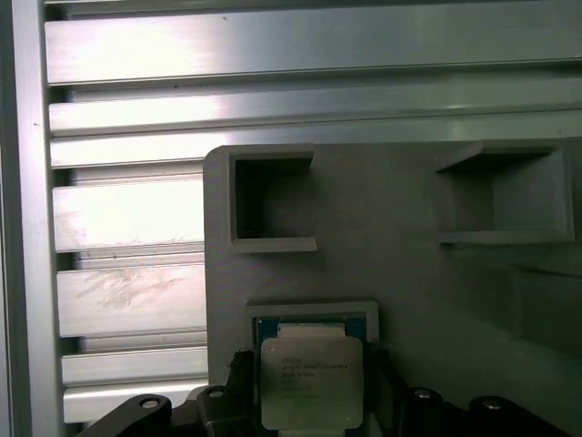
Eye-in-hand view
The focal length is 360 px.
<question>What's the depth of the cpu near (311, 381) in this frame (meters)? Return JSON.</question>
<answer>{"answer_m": 0.15}</answer>
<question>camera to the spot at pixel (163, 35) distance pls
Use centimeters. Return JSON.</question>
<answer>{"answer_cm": 17}</answer>
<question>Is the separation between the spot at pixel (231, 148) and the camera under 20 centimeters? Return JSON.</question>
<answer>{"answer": true}</answer>
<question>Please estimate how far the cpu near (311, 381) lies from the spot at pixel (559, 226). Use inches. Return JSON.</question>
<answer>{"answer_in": 4}</answer>
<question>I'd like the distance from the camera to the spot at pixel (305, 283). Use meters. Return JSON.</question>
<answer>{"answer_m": 0.17}</answer>
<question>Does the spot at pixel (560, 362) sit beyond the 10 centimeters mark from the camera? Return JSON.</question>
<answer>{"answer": true}</answer>
